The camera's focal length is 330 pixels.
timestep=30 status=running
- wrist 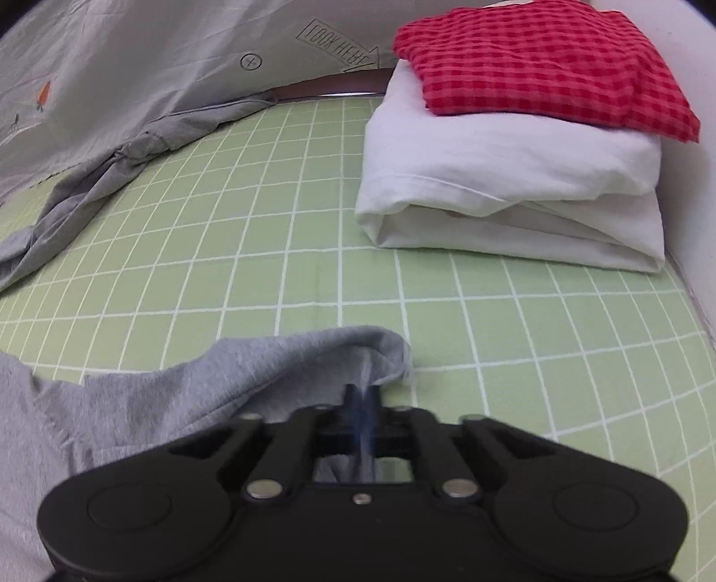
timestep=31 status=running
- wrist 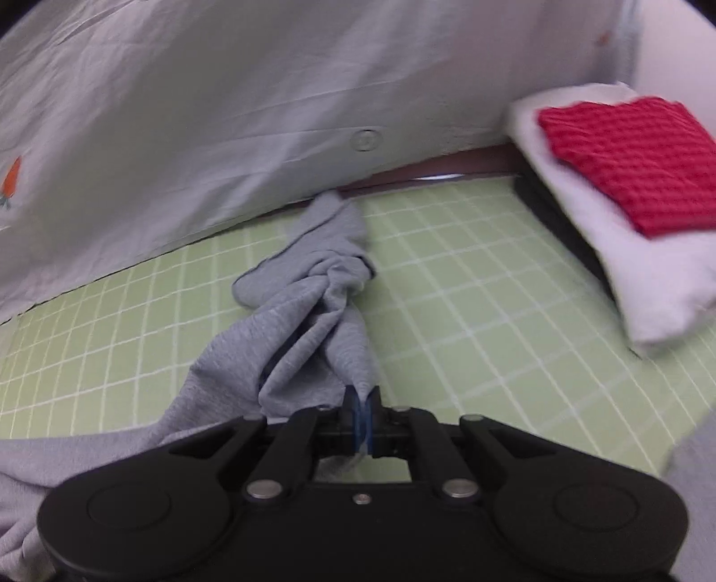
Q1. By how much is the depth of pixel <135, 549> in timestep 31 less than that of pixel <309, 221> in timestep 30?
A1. 0.218 m

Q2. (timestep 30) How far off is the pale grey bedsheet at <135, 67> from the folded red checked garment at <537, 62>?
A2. Approximately 0.543 m

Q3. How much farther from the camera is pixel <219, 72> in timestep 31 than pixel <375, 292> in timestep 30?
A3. 0.033 m

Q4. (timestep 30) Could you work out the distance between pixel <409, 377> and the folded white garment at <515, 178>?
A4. Approximately 0.135 m

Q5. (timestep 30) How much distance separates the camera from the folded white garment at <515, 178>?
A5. Approximately 0.178 m

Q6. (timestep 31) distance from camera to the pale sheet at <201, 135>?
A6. Approximately 0.283 m

